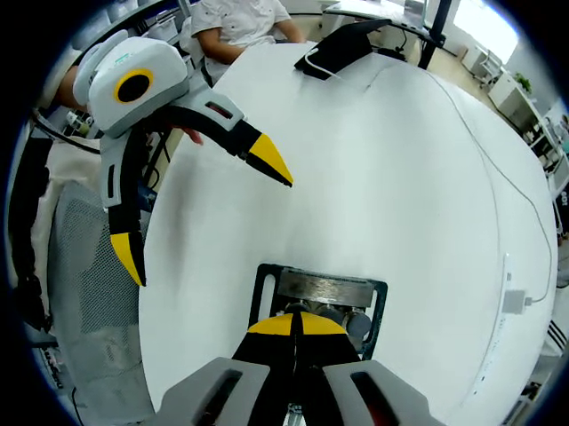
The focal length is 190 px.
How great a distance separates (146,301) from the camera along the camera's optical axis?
192mm

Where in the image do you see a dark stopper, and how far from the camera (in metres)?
(357, 325), 0.115 metres

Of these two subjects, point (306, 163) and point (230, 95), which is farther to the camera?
point (230, 95)

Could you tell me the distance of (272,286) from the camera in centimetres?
18.5

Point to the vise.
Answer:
(320, 288)

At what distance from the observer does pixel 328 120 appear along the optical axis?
22.8 cm

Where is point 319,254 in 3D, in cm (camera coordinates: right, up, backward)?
(2.6, -2.9, -19.1)

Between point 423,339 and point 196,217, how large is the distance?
31.8 centimetres

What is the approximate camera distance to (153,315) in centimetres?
18.7

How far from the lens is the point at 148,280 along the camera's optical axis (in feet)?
0.650

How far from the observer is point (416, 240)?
18.5cm

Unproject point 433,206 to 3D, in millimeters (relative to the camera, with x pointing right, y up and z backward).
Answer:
(177, 25, -191)

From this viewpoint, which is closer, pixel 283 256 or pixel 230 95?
pixel 283 256

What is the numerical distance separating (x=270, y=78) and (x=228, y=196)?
239 mm

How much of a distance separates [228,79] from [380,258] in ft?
1.330

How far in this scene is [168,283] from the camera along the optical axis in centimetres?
19.5

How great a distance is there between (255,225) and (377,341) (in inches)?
7.40

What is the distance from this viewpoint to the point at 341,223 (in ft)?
0.643

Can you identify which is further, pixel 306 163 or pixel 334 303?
pixel 306 163
